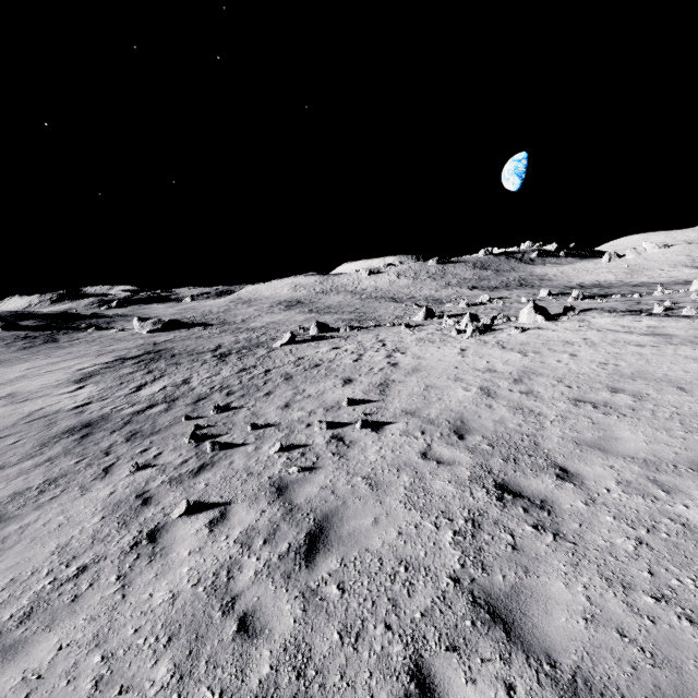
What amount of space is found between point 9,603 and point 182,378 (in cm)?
1566

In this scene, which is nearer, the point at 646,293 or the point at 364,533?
the point at 364,533

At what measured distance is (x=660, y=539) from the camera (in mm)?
4230

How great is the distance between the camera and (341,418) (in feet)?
32.1

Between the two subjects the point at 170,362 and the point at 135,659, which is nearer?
the point at 135,659

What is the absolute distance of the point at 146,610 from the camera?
170 inches

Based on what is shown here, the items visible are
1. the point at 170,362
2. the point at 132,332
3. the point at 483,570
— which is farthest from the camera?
the point at 132,332

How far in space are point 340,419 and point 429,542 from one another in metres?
5.19

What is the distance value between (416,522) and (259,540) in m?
2.37

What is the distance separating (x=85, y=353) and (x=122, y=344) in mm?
5877

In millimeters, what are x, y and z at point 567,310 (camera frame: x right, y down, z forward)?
(12541, -2220, 20016)

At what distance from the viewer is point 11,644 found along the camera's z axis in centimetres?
412

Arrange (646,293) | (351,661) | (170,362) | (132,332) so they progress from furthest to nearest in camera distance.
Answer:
1. (132,332)
2. (646,293)
3. (170,362)
4. (351,661)

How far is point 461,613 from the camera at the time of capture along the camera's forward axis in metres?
3.71

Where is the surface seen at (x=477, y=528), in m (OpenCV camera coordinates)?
(1.78, 2.50, 4.86)

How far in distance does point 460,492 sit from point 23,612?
6.29 meters

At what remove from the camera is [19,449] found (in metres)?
11.3

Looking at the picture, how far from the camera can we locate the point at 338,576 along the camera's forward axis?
4410mm

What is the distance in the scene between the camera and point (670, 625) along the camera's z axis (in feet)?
10.8

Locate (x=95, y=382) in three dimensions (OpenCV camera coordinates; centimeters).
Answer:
(-1561, 205, 2148)

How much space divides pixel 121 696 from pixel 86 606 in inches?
64.8

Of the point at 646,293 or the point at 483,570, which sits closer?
the point at 483,570

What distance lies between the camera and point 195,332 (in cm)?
4747
